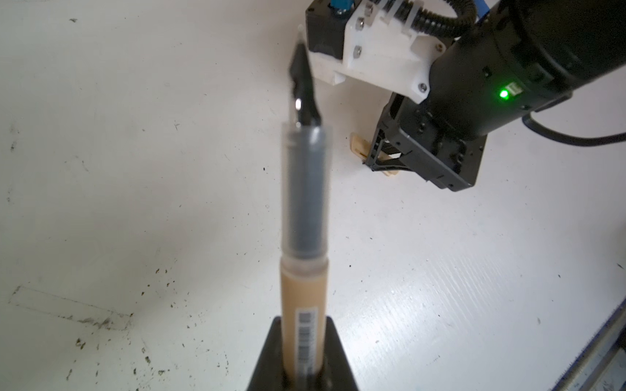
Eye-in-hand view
camera-to-surface at (361, 153) distance = 0.260 metres
depth at the surface at (201, 290) = 0.202 metres
measured depth of the surface at (105, 24) = 0.233 metres
the surface at (391, 18) camera range = 0.157 metres
camera-to-surface at (80, 375) distance = 0.173 metres
the surface at (201, 290)–the surface at (80, 375) distance = 0.095 metres
line length the surface at (361, 153) to the surface at (142, 257) = 0.222 metres
distance from the surface at (105, 24) to the surface at (85, 199) = 0.169 metres
